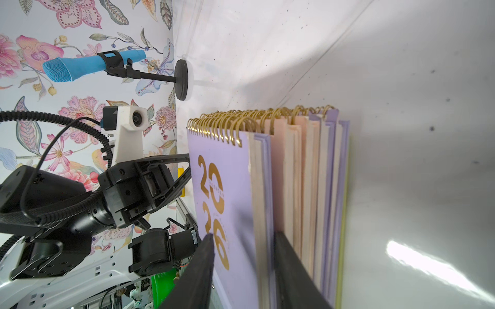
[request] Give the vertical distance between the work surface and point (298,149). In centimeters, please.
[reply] 5.9
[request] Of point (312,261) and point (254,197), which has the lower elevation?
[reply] point (312,261)
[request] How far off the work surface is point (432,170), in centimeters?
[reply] 0.0
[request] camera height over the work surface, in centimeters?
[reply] 13.4
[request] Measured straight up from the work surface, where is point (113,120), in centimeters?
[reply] 15.8
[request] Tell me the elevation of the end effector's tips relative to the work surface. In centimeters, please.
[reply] 8.7
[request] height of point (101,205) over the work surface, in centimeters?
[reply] 17.6
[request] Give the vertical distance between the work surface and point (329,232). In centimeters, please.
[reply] 2.6
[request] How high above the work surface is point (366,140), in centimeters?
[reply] 0.0
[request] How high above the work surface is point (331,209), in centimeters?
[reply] 2.6
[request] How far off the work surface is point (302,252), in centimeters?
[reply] 5.2
